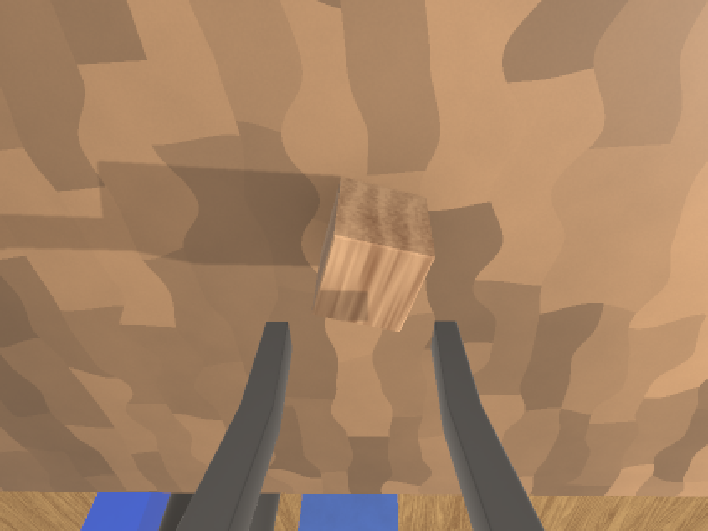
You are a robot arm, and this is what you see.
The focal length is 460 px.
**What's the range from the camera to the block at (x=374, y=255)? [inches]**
Around 5.1 in.

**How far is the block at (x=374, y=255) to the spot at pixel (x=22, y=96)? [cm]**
Around 11.5 cm.

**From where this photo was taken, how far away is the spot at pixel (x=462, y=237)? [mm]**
Around 164 mm.

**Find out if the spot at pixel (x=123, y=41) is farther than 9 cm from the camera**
Yes.

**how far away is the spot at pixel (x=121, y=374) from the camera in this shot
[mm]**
Around 228 mm.

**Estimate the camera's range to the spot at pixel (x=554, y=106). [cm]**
Around 13.1 cm.

